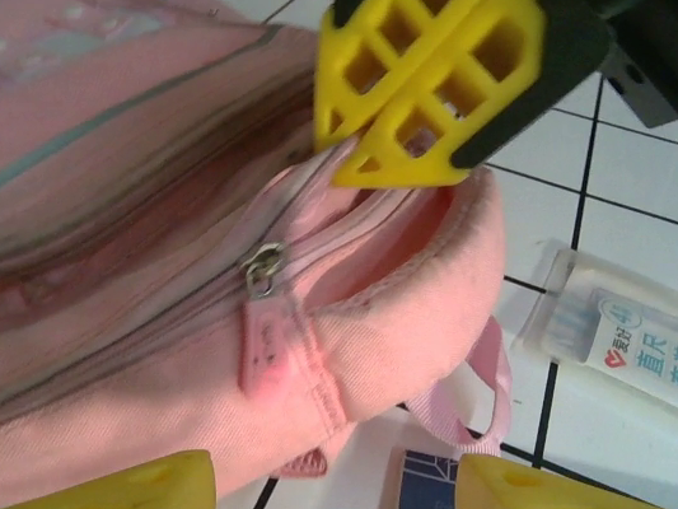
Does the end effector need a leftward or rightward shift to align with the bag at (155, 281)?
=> For the bag at (155, 281), it's left.
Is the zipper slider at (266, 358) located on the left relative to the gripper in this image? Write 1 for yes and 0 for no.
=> 1
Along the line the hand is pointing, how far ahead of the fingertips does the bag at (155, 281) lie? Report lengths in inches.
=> Estimated 2.3 inches.
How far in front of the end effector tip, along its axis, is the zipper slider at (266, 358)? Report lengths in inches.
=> I'd say 1.8 inches.
